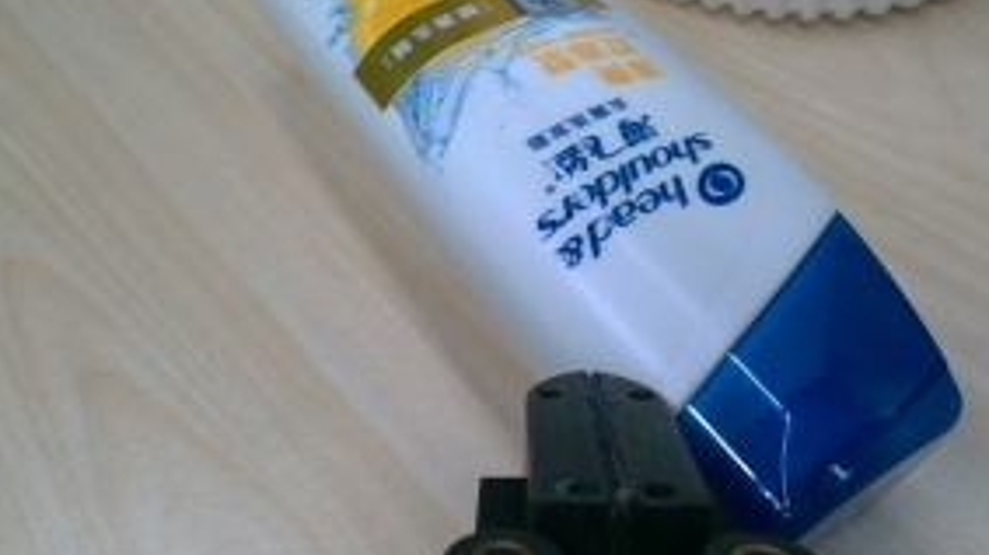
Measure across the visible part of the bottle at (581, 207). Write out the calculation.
True size ~ 5.2 cm
Edges: (475, 288), (729, 97)
Apparent size = sqrt((729 - 475)**2 + (288 - 97)**2) = 318 px
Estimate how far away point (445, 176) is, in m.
0.127
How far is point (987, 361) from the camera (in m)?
0.132
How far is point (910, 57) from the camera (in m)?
0.164
